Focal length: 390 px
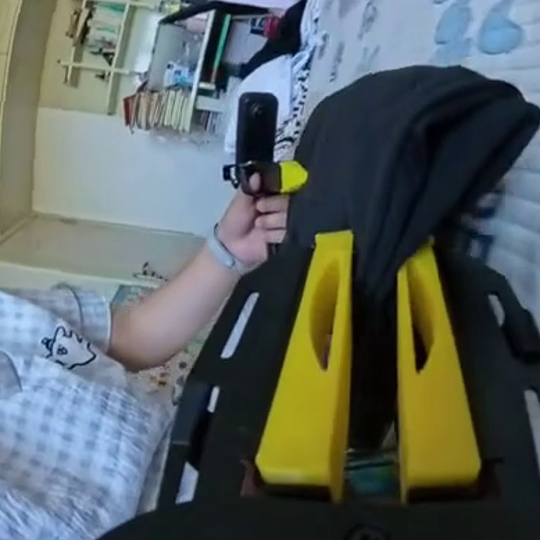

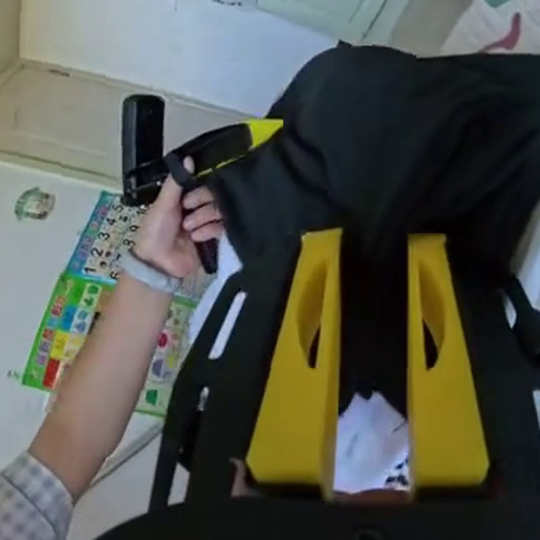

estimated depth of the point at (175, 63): 7 feet
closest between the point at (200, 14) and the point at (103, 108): the point at (200, 14)
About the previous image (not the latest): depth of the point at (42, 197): 10 feet
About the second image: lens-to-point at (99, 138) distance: 7 feet
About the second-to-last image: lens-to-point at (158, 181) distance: 10 feet
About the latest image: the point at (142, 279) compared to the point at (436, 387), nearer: the point at (436, 387)
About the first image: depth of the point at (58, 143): 9 feet
